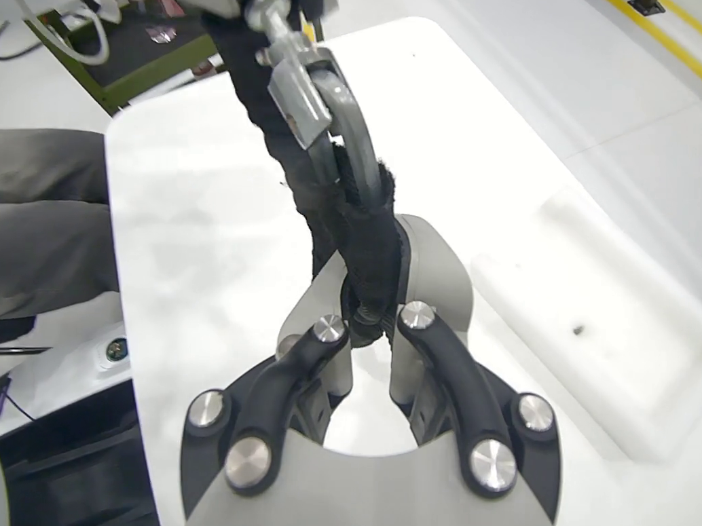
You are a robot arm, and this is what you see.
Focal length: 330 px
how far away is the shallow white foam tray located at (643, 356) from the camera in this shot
Roughly 327mm.

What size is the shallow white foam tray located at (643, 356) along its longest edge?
Roughly 252mm.

